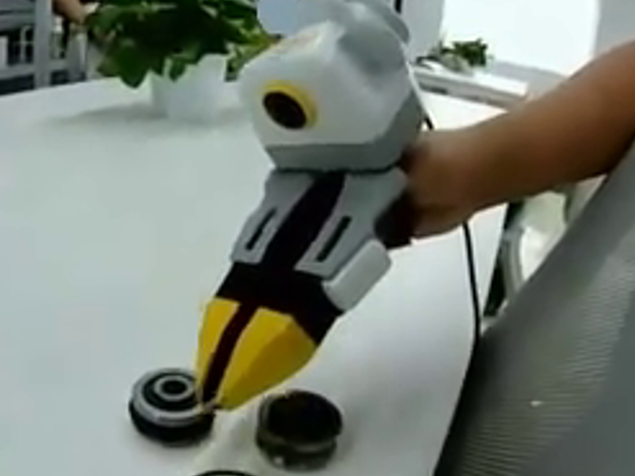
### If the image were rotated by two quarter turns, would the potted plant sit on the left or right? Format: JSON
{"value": "right"}

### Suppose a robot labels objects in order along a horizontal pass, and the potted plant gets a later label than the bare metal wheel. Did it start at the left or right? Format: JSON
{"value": "right"}

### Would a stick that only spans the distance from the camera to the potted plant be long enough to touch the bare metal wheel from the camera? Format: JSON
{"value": "yes"}

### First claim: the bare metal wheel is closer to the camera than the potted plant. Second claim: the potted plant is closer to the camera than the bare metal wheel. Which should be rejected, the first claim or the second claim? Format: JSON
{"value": "the second claim"}

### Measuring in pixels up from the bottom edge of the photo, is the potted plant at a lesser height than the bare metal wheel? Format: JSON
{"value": "no"}

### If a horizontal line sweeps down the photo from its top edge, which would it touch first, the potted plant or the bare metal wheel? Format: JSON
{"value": "the potted plant"}

